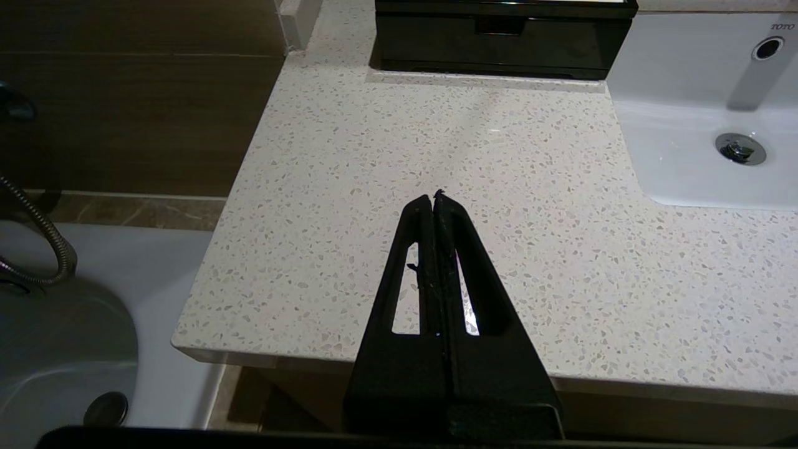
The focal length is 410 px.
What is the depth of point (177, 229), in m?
0.606
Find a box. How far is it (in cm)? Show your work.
Location: (502, 37)
Edges: (375, 40), (623, 40)
Size in the image = 623 - 375 = 248 px
Actual size ~ 21.5 cm
Distance = focal length * actual size / size in the image = 410 * 21.5 / 248 = 35.5 cm
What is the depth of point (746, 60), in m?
0.499
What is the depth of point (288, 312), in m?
0.261
